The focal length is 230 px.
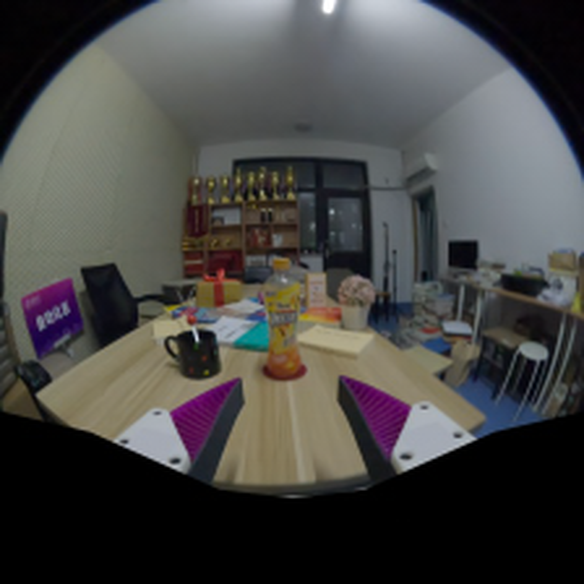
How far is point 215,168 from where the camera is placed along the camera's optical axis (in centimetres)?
350.2

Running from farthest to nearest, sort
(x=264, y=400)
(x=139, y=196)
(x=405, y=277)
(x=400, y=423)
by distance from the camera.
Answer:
(x=405, y=277) > (x=139, y=196) > (x=264, y=400) > (x=400, y=423)

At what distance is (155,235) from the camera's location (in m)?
2.375

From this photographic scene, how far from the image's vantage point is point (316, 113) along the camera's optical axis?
2539mm

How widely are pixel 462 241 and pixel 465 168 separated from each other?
963 mm

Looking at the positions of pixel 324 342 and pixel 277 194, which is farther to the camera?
pixel 277 194

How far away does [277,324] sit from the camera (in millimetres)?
358

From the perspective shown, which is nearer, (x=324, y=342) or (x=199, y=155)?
(x=324, y=342)

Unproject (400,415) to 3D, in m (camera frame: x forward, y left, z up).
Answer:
(0.093, -0.054, -0.063)

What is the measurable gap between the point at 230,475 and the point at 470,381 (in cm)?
193.8

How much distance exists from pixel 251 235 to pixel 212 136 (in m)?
1.901

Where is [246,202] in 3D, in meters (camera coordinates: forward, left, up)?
(3.534, 0.762, 1.477)

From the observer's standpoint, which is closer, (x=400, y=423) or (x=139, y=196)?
(x=400, y=423)

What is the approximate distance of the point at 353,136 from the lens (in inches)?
126.99

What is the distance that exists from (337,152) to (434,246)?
2.372m

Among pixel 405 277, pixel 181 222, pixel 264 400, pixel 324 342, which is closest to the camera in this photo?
pixel 264 400

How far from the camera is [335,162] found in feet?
11.934

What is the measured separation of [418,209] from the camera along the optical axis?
3.556 m

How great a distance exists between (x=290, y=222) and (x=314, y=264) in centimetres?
79.3

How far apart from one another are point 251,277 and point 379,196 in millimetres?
2789

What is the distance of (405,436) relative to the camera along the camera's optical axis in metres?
0.075

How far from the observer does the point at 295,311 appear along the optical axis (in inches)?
14.31

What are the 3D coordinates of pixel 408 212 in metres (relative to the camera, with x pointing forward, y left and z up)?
(3.786, -2.212, 1.507)
